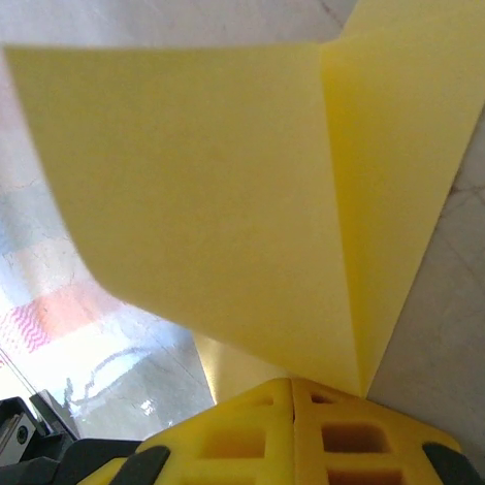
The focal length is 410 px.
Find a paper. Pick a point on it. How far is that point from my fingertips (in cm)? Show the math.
Where the fingertips would meet: at (295, 402), depth ≈ 9.3 cm
Paper: at (270, 232), depth ≈ 7.5 cm
Ahead = object depth - fingertip depth = 7.5 - 9.3 = -1.8 cm
Right of the fingertips ≈ -0.5 cm
Down from the fingertips ≈ -3.8 cm
Distance = √(ahead² + right² + down²) = √((-1.8)² + (-0.5)² + (-3.8)²) = 4.2 cm
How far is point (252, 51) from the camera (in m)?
0.063
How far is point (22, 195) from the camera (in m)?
0.185
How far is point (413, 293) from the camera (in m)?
0.062
